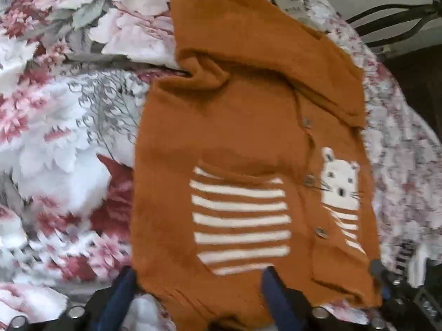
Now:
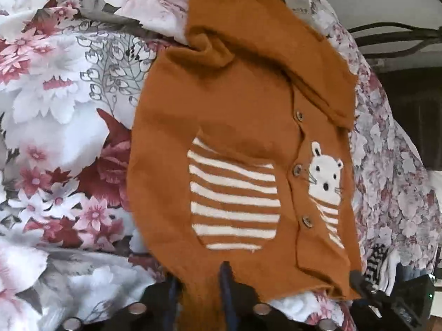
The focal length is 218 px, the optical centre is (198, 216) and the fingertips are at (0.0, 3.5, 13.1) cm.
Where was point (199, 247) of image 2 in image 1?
[207, 275]
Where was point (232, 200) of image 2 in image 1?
[239, 223]
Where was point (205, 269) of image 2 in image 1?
[215, 296]
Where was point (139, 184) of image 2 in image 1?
[143, 223]
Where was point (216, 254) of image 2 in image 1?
[225, 279]
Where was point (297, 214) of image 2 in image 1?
[311, 226]
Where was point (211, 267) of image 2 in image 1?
[221, 292]
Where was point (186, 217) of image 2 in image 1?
[191, 248]
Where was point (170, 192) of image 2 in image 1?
[174, 226]
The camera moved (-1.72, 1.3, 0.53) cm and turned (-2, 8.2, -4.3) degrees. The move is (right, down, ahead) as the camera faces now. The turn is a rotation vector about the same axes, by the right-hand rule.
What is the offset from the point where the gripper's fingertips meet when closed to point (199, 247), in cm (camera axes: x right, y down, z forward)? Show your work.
Match in image 1: (207, 275)
Lens distortion: small
With the camera's turn undone = (207, 275) rotated by (2, -8.2, 4.3) degrees = (172, 267)
Parallax in x = 172 - 199 = -27 px
Pixels from centre = 172 - 198 = -26 px
Depth = (focal length × move right - pixels from centre × move ahead) / parallax = (218 × (-1.72) - (-26) × 0.53) / (-27) = (-374.96 - (-13.78)) / (-27) = -361.18 / (-27) = 13.4 cm
Right of the camera = (x - centre x) × depth / focal length = (199 - 198) × 13.4 / 218 = 0.1 cm
Down from the camera = (y - centre y) × depth / focal length = (247 - 216) × 13.4 / 218 = 1.9 cm
Offset = (right, down, depth) - fingertips = (0.1, 1.9, 13.4) - (0.0, 3.5, 13.1) = (0.1, -1.6, 0.3) cm
Would closing now pinch that exact spot? maybe
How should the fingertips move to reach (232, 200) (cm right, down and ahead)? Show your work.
Match in image 1: (239, 223)
Lens distortion: small
With the camera's turn undone = (239, 223) rotated by (2, -8.2, 4.3) degrees = (207, 217)
Parallax in x = 207 - 232 = -25 px
Pixels from centre = 207 - 198 = 9 px
Depth = (focal length × move right - pixels from centre × move ahead) / parallax = (218 × (-1.72) - 9 × 0.53) / (-25) = (-374.96 - 4.77) / (-25) = -379.73 / (-25) = 15.2 cm
Right of the camera = (x - centre x) × depth / focal length = (232 - 198) × 15.2 / 218 = 2.4 cm
Down from the camera = (y - centre y) × depth / focal length = (200 - 216) × 15.2 / 218 = -1.1 cm
Offset = (right, down, depth) - fingertips = (2.4, -1.1, 15.2) - (0.0, 3.5, 13.1) = (2.4, -4.6, 2.1) cm
Would closing now pinch that exact spot? no
